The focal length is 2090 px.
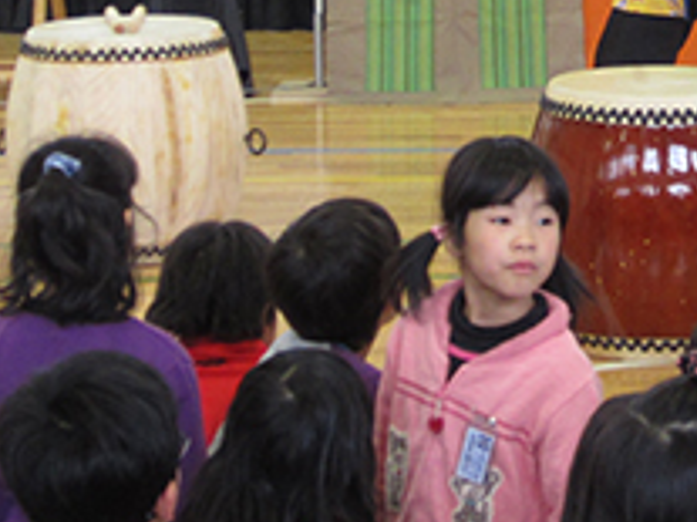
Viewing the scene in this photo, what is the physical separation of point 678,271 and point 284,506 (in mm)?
1704

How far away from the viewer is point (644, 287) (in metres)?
3.74

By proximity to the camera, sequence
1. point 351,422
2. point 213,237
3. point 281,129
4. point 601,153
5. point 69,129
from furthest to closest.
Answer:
point 281,129 → point 69,129 → point 601,153 → point 213,237 → point 351,422

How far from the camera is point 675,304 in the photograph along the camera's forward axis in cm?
373

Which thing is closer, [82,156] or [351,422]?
[351,422]

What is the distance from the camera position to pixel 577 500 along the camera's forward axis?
1653 mm

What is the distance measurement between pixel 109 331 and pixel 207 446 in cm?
26

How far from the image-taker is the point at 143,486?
6.10 feet

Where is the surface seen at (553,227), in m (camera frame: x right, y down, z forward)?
(0.24, -0.04, 2.47)

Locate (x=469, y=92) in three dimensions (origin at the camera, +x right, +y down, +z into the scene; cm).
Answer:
(41, -57, 703)

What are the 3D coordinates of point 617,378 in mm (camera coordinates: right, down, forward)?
(489, 216, 3787)

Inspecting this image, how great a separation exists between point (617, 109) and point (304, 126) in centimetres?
302

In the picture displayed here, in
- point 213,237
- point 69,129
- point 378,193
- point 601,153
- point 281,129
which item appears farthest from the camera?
point 281,129

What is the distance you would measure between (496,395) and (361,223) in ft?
1.24

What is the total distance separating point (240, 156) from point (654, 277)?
1516mm

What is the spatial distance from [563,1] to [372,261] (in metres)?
4.45

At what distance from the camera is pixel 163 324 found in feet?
9.55

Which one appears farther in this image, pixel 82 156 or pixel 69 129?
pixel 69 129

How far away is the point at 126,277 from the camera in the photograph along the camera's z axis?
2.57m

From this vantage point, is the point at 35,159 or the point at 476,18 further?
the point at 476,18

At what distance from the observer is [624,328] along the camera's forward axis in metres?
3.79

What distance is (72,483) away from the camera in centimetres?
184

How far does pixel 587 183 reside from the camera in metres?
3.73
